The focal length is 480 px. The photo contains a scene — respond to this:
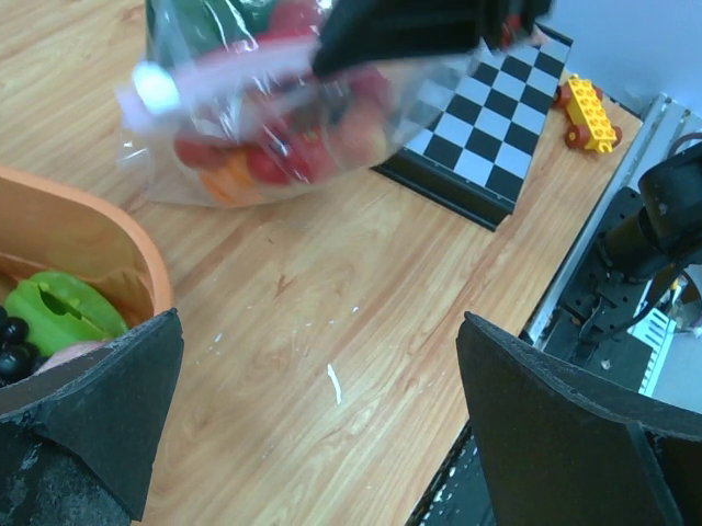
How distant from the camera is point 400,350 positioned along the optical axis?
1.419ft

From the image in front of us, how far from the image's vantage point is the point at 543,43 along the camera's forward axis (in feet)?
2.032

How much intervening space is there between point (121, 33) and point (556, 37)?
1.771ft

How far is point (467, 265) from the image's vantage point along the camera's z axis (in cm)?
48.9

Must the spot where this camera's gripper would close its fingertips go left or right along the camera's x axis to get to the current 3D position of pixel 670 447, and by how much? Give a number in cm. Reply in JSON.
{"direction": "right", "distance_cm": 5.0}

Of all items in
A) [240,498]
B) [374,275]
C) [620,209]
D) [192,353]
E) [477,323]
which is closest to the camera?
[477,323]

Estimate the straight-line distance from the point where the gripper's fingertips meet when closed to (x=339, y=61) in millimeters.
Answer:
144

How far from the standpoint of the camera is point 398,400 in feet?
1.351

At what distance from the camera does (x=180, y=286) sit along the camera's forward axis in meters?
0.410

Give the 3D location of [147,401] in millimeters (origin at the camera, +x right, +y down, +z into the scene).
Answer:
(-51, 35, 115)

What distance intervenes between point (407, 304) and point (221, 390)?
7.38 inches

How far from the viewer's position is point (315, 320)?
0.425 metres

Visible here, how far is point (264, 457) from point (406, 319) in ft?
0.575

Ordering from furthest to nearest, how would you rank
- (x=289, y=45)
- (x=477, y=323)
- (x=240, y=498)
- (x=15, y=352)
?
1. (x=240, y=498)
2. (x=15, y=352)
3. (x=289, y=45)
4. (x=477, y=323)

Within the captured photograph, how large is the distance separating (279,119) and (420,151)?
0.868ft

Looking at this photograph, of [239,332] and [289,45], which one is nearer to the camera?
[289,45]

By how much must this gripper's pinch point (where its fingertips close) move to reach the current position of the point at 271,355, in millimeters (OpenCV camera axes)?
(-59, 61, 254)

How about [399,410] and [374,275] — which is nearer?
[399,410]

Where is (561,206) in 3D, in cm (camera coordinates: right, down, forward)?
(23.9, -6.4, 55.4)

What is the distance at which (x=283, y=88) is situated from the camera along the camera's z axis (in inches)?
9.46

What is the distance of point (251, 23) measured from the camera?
240 mm

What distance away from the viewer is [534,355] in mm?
111

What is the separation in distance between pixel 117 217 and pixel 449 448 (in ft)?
1.045

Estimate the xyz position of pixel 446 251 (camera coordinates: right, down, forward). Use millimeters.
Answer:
(97, -12, 491)

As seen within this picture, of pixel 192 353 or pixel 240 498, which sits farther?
pixel 192 353

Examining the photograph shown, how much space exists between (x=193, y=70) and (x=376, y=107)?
98 mm

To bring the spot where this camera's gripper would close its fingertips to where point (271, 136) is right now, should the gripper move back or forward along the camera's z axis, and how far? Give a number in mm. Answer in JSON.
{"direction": "forward", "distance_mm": 113}
